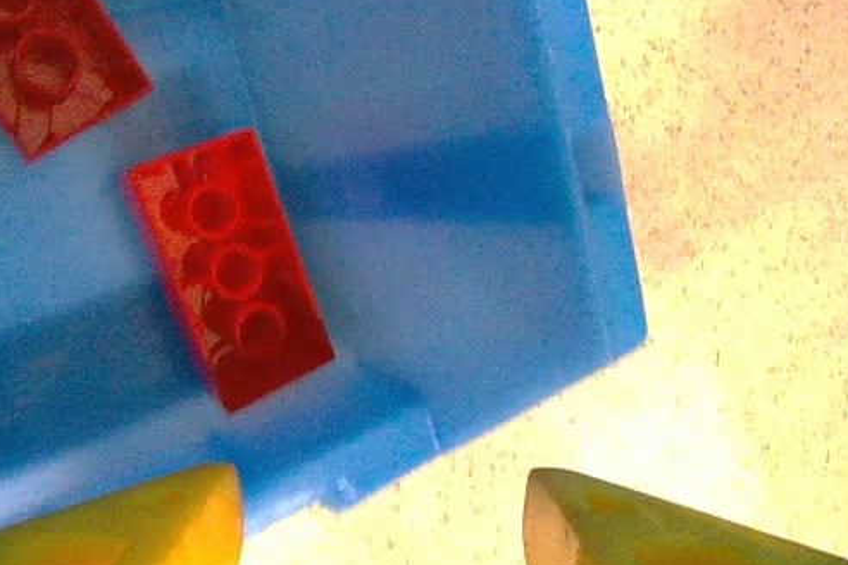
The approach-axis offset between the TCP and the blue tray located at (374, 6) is 7.4 centimetres.
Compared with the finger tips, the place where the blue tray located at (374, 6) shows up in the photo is higher.
